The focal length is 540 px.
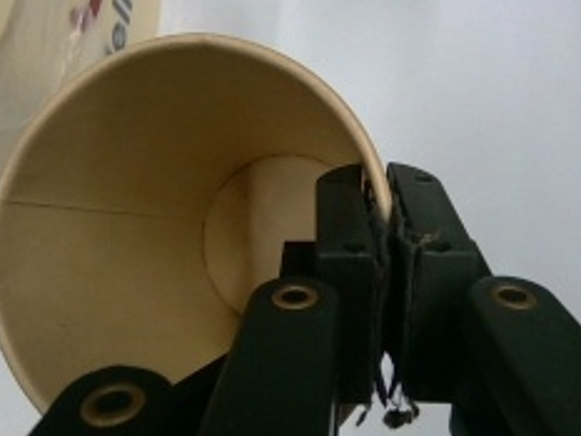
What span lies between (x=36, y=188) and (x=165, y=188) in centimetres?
5.3

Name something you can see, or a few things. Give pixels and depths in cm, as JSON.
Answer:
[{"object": "cup", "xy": [155, 232], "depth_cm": 17.8}]

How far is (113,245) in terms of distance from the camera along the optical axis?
0.530ft

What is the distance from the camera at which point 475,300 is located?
0.240ft

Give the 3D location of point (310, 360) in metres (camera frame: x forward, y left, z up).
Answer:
(0.062, -0.002, -0.016)

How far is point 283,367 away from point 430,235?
1.36 inches

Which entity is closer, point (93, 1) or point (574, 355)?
point (574, 355)

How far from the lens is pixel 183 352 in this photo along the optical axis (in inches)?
6.48

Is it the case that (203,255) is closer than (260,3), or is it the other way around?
(203,255)

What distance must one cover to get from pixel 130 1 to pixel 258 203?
0.467ft

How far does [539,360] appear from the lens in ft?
0.200

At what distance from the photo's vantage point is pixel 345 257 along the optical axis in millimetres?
79

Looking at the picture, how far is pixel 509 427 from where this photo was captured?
0.064 metres

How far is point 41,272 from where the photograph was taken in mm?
128

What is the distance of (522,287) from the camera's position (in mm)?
75

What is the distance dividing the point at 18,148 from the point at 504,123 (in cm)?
24.2

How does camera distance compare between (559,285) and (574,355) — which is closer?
(574,355)

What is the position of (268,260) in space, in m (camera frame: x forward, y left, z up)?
(0.196, 0.008, -0.015)
